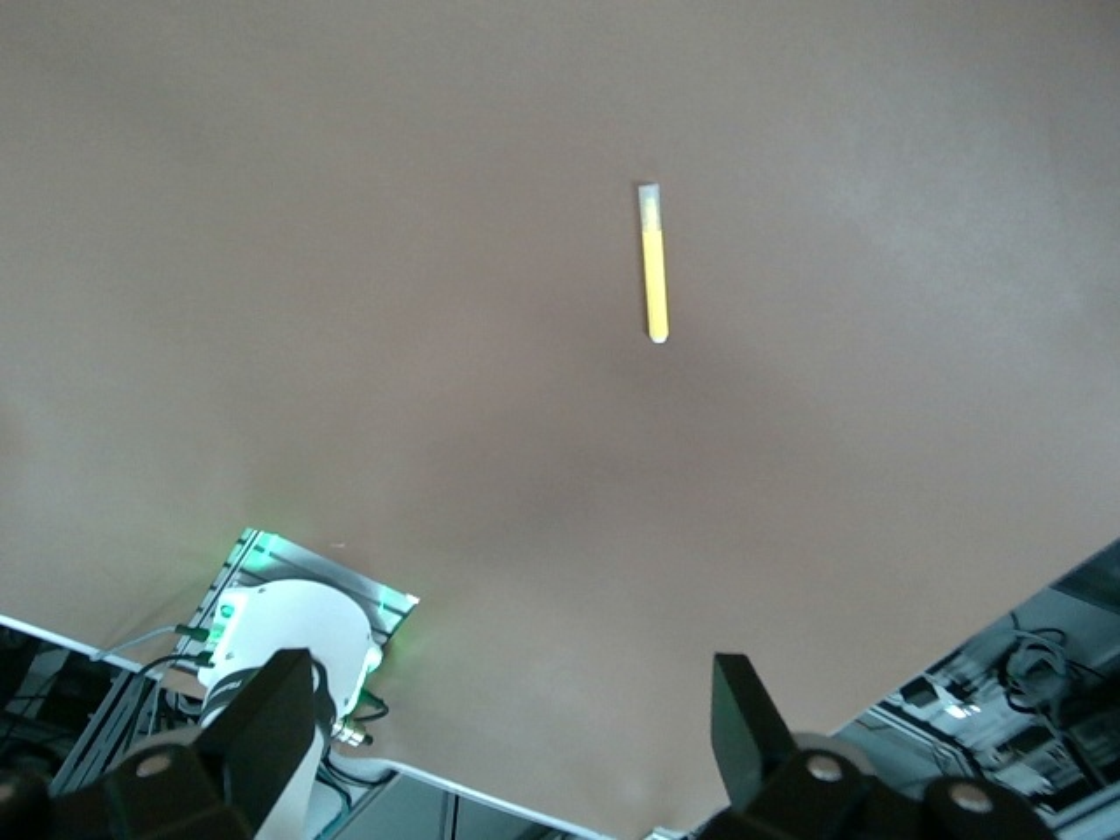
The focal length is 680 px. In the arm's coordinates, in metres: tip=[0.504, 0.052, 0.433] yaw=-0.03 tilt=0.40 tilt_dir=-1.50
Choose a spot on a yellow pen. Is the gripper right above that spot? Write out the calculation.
Yellow pen: pixel (653, 265)
Going straight down, the gripper lands at: (521, 231)
Gap right in the picture ≈ 0.107 m
Gap up in the picture ≈ -0.029 m
Picture right, in the arm's axes = (cos(yaw), sin(yaw)) = (cos(-0.03), sin(-0.03)) = (1.000, -0.030)
Picture up, in the arm's axes = (-sin(yaw), cos(yaw)) = (0.030, 1.000)
Move = gap right · picture right + gap up · picture up = 0.107 · (1.000, -0.030) + (-0.029) · (0.030, 1.000) = (0.106, -0.032) m
New position = tip + move = (0.504, 0.052) + (0.106, -0.032) = (0.610, 0.020) m
Distance to move = √(0.106² + (-0.032)²) = 0.111 m
Lined up (within 0.02 m)? 0.111 ≥ 0.02, so no
